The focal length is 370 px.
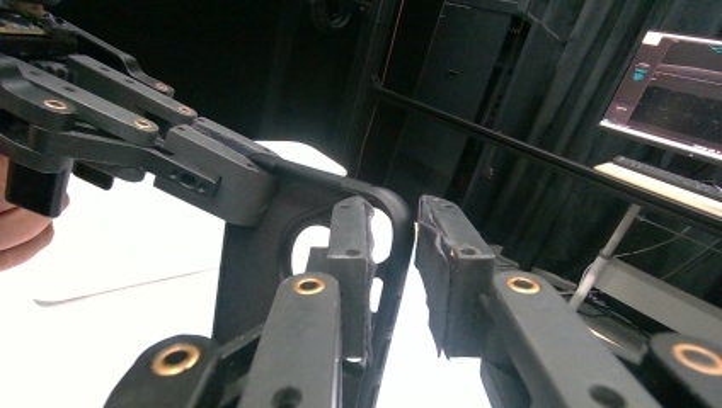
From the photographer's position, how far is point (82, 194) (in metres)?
0.387

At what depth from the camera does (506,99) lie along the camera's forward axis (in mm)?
1436

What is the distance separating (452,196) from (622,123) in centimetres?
68.5

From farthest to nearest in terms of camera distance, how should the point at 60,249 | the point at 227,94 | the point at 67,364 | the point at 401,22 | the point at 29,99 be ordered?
1. the point at 401,22
2. the point at 227,94
3. the point at 60,249
4. the point at 67,364
5. the point at 29,99

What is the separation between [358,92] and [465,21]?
0.495 m

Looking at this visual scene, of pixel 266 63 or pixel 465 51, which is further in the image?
pixel 465 51

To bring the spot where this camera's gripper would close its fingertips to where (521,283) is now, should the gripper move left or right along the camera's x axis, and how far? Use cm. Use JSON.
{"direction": "right", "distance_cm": 1.9}

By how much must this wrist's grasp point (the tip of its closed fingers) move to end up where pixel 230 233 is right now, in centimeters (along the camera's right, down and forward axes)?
(-5.9, 0.5, 3.2)

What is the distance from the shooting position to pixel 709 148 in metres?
1.232

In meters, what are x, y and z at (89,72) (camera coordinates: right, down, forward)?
(-0.106, -0.051, 0.143)

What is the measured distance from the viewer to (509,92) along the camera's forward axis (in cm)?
143.5

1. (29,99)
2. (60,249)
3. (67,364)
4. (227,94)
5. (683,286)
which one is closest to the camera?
(29,99)

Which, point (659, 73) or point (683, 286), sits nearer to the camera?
point (659, 73)

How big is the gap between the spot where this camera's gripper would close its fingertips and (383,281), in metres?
0.017

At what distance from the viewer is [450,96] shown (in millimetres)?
1513

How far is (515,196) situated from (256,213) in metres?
2.131

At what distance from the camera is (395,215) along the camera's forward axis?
99 mm

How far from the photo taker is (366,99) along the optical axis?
145.6 cm

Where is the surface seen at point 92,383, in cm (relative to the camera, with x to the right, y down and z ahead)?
(-16.3, 11.0, 22.4)

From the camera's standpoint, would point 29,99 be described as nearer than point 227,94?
Yes

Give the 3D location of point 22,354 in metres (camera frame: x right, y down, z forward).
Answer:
(-0.209, 0.094, 0.229)

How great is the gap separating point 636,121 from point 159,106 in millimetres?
1647

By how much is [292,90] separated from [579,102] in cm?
139.0

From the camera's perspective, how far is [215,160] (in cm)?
12.7

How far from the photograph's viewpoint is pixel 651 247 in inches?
61.65

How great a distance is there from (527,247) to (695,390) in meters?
2.221

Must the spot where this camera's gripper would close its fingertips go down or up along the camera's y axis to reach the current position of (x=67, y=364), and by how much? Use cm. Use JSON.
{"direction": "down", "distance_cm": 9.5}
